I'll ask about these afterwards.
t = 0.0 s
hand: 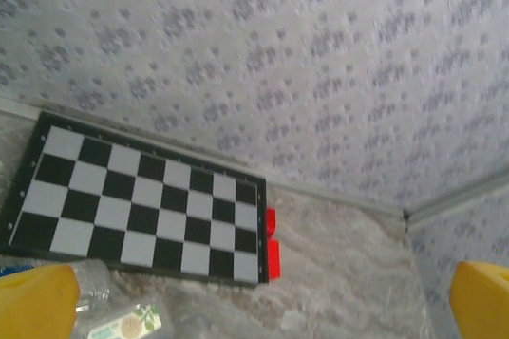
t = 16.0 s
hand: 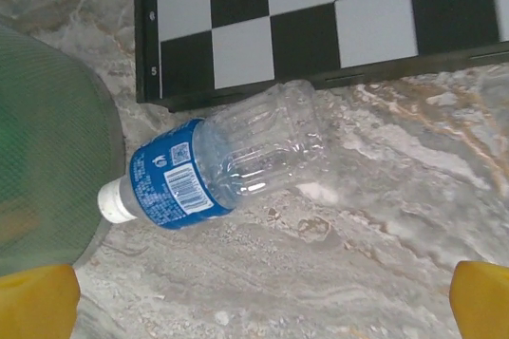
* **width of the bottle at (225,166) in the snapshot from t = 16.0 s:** 60mm.
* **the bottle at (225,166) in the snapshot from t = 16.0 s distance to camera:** 209mm.
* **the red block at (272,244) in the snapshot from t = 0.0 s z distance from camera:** 603mm.
